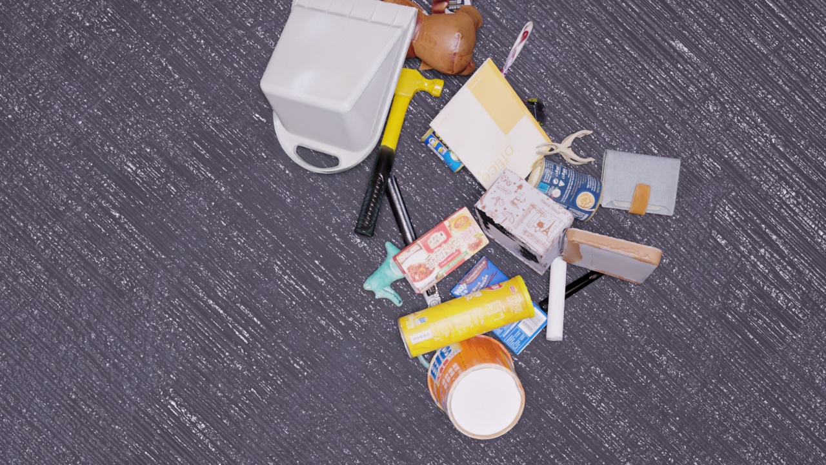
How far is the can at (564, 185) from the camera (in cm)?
99.4
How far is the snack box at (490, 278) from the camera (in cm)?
100.8
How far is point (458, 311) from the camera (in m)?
0.921
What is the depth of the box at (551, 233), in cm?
90.9
